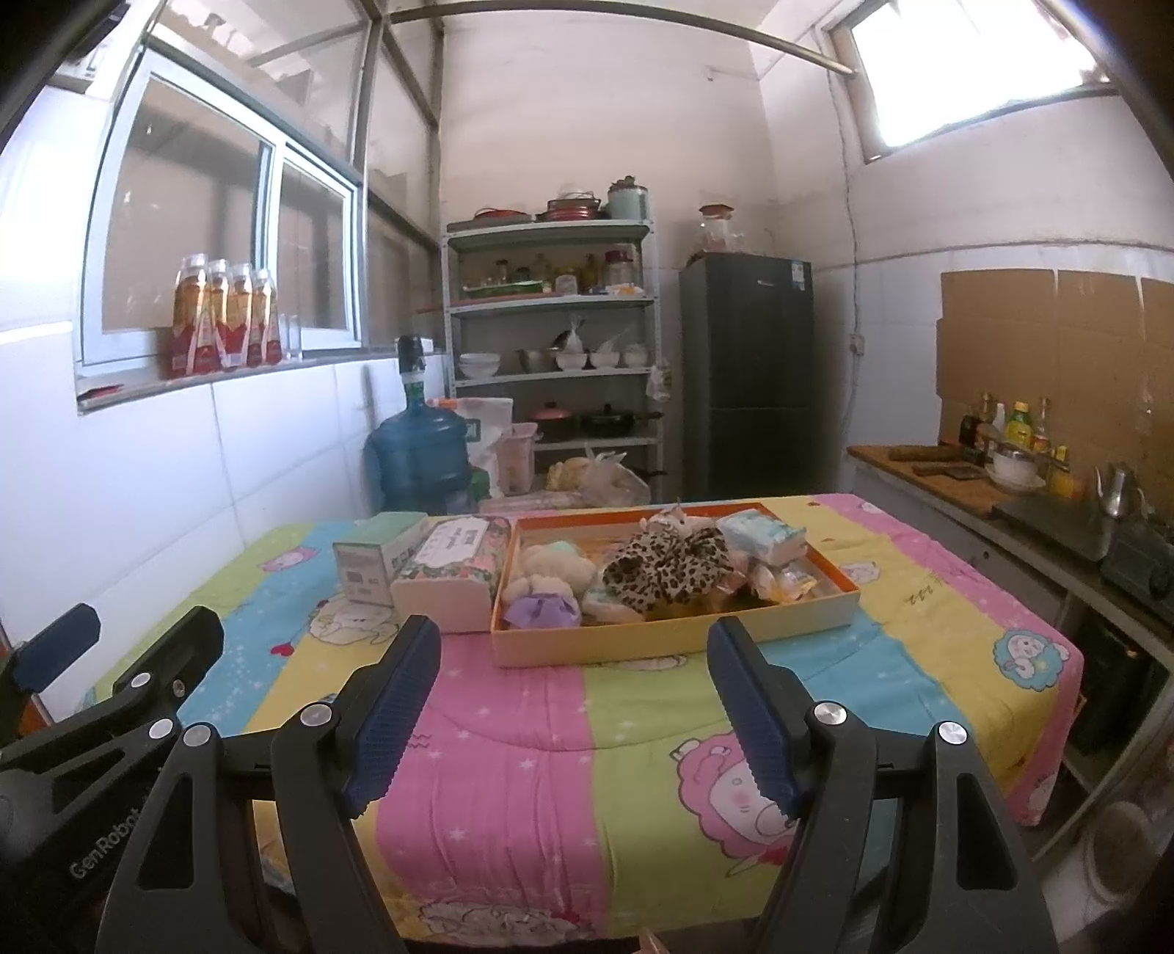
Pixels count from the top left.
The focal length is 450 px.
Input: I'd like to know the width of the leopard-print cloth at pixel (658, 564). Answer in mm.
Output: 95
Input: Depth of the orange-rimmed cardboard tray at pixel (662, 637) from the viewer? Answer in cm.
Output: 31.5
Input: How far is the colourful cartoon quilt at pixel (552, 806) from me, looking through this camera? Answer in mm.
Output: 203
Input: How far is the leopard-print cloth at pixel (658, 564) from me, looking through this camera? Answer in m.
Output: 0.369
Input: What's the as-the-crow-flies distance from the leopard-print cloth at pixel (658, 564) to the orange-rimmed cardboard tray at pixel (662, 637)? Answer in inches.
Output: 2.8
